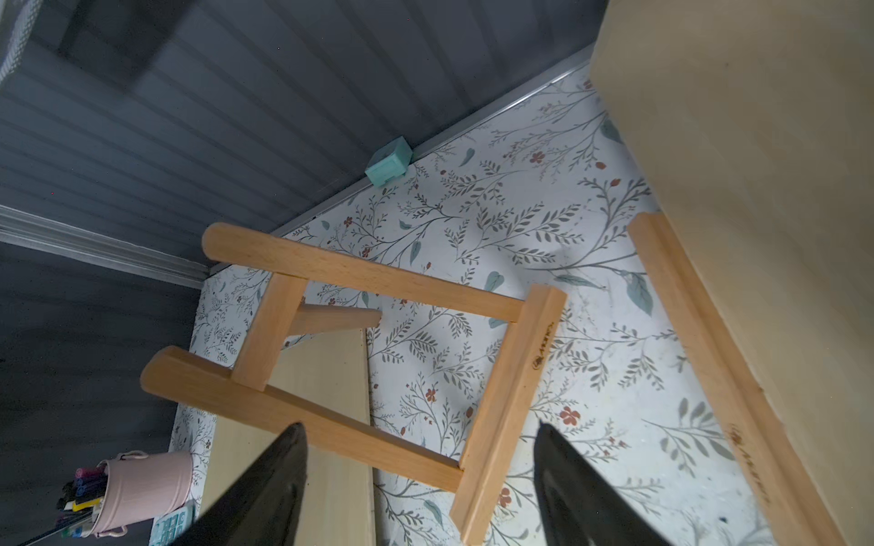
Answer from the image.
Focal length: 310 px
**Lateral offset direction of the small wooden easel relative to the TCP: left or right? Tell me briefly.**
My answer: left.

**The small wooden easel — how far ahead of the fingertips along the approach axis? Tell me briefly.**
Around 5.4 centimetres to go.

